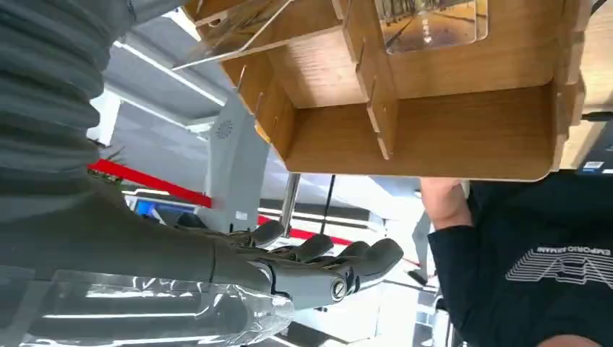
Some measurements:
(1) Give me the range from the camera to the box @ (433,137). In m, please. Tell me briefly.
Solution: The distance from the camera to the box @ (433,137) is 0.2m.
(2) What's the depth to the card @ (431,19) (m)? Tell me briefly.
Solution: Seen from the camera, the card @ (431,19) lies at a depth of 0.2m.
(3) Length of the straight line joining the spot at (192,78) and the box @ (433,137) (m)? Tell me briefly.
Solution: The distance separating the spot at (192,78) and the box @ (433,137) is roughly 2.1m.
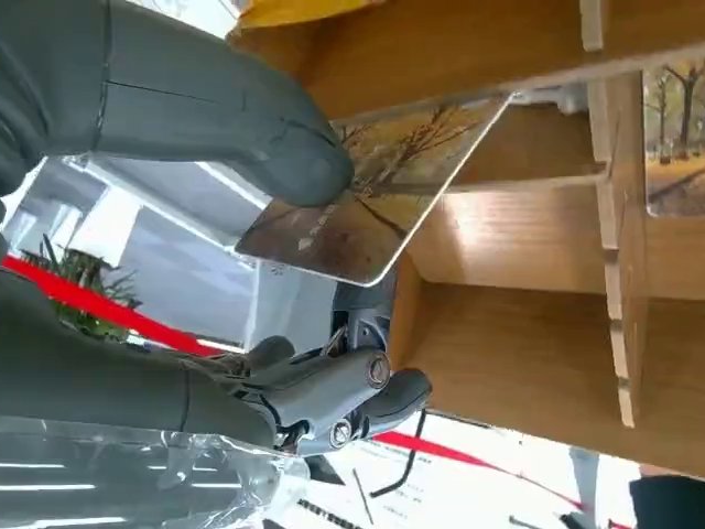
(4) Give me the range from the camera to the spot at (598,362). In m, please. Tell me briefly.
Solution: The distance from the camera to the spot at (598,362) is 0.2m.
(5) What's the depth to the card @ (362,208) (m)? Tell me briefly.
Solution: Seen from the camera, the card @ (362,208) lies at a depth of 0.1m.
